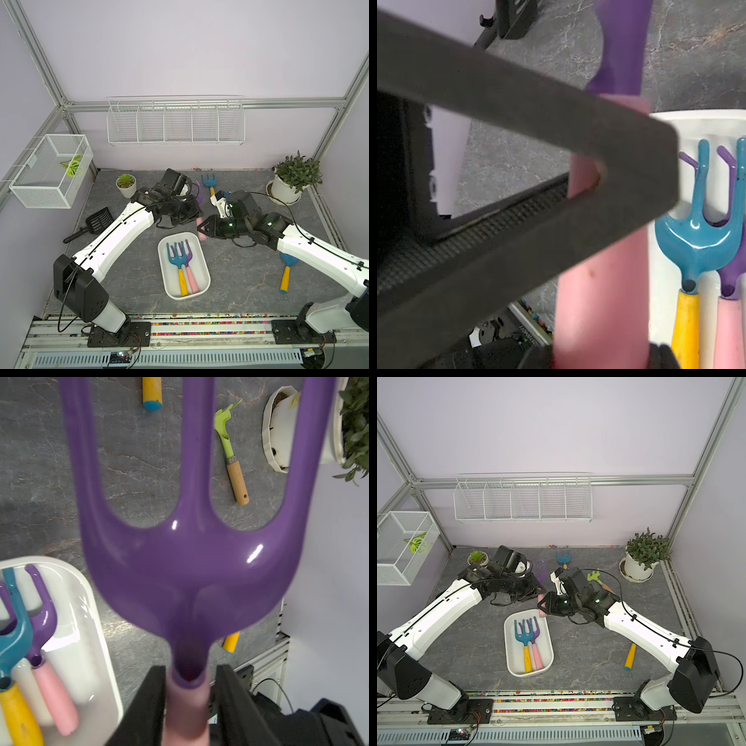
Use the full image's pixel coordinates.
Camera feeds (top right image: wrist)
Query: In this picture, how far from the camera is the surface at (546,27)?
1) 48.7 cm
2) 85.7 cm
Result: 1
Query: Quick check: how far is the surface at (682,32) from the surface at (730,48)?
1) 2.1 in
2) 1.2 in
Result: 1
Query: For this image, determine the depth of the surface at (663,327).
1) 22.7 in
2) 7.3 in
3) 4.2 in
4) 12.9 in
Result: 4
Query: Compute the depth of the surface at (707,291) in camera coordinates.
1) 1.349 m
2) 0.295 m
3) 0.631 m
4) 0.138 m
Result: 2
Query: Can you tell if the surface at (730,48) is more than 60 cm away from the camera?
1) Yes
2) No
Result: 2
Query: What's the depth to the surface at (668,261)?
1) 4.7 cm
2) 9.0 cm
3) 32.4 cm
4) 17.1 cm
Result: 3
